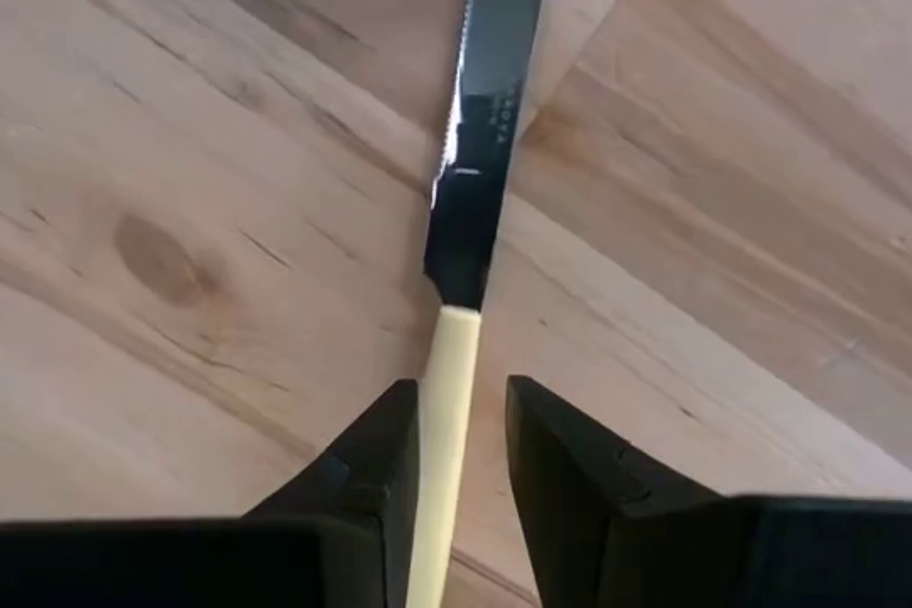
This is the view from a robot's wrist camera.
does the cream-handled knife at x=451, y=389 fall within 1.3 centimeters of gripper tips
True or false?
false
